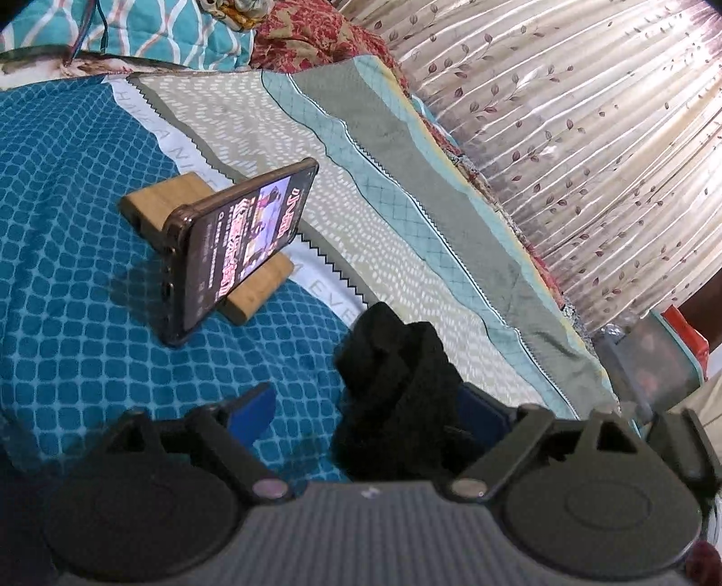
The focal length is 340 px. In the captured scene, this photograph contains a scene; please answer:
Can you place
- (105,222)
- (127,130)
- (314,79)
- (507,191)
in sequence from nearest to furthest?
(105,222), (127,130), (314,79), (507,191)

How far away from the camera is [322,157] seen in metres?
0.498

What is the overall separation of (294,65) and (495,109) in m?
0.909

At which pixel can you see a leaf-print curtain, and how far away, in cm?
[587,149], 109.0 cm

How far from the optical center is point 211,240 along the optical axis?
0.482ft

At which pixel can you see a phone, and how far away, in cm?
(235, 244), 17.6 cm

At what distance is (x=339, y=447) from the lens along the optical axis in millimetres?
181

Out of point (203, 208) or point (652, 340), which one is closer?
point (203, 208)

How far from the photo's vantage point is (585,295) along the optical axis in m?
1.393

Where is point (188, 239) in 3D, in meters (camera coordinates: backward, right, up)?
(-0.126, -0.077, 0.028)

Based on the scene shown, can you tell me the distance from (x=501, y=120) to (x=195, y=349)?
138.2 cm

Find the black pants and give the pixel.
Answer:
(397, 397)

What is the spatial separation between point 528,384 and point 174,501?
687 millimetres

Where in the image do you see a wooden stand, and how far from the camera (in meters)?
(253,289), 0.219 meters

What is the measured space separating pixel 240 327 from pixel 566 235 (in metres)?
1.493

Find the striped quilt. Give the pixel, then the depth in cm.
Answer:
(384,189), 56.3 cm

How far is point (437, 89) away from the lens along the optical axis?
1124 millimetres

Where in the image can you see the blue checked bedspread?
[81, 253]

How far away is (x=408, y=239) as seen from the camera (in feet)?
1.862

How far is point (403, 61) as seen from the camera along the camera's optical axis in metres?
1.092

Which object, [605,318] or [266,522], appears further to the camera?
[605,318]

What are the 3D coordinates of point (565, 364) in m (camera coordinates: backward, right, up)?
(-0.773, 0.521, -0.156)

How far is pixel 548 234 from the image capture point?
4.329 feet
